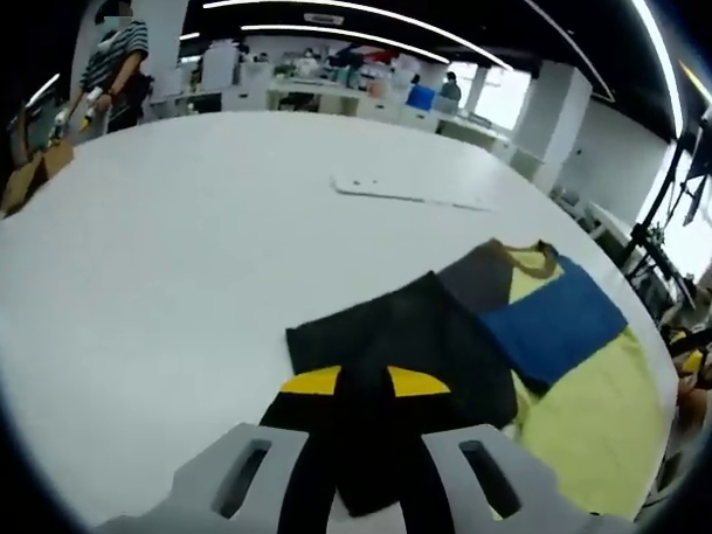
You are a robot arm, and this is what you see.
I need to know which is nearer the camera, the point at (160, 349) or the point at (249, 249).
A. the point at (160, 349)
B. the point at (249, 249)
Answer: A. the point at (160, 349)
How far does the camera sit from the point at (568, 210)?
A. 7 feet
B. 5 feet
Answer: A. 7 feet
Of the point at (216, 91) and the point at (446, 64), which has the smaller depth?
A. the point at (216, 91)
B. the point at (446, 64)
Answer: A. the point at (216, 91)
